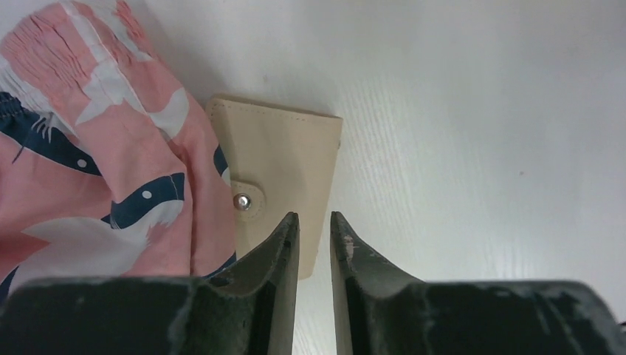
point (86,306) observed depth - 3.1 centimeters
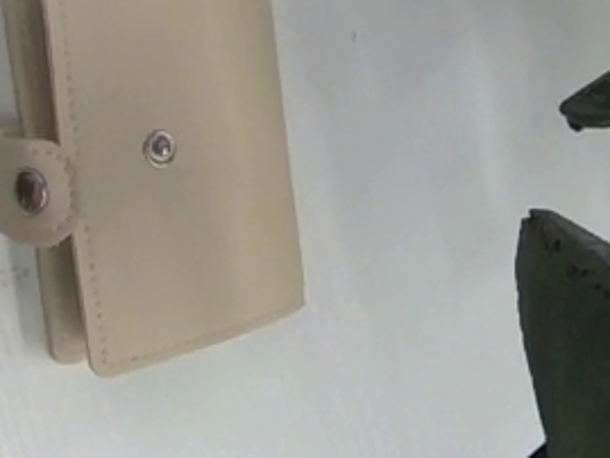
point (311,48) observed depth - 30.3 centimeters
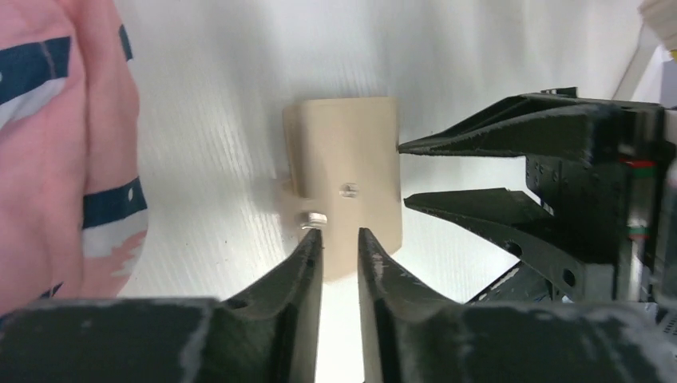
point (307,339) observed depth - 9.2 centimeters
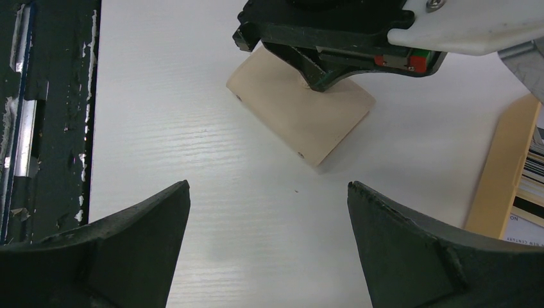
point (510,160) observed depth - 20.1 centimeters
